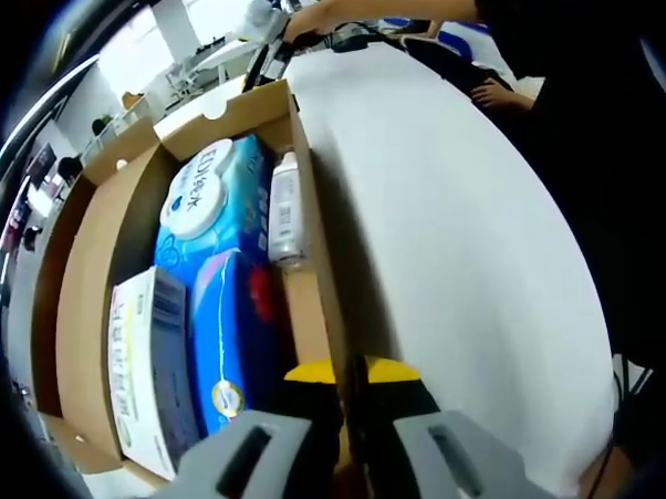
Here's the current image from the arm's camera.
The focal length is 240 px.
* **the spot at pixel [484, 335] z distance from camera:** 131 mm
* **the spot at pixel [469, 372] compared to the spot at pixel [274, 176], nearer:** The spot at pixel [469, 372]
* **the spot at pixel [508, 144] distance to camera:** 208 mm
* **the spot at pixel [205, 144] camera range:** 201 mm
* **3D distance between the spot at pixel [429, 314] and the spot at pixel [205, 144]:** 262 mm
* **the spot at pixel [241, 258] z distance from camera:** 140 mm
